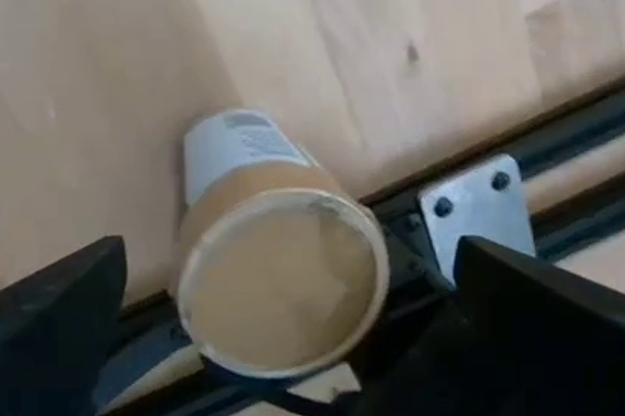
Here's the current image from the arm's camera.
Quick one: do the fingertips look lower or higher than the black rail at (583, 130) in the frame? lower
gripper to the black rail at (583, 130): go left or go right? right
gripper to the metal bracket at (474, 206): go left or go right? right
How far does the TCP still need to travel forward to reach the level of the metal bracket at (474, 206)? 4.7 in
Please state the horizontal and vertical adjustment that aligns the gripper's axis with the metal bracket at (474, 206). right: 3.7 in and down: 1.6 in
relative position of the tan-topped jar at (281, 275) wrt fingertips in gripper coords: left: 0.1 in, down: 0.6 in and forward: 0.8 in
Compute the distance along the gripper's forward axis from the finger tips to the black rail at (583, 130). 5.4 in
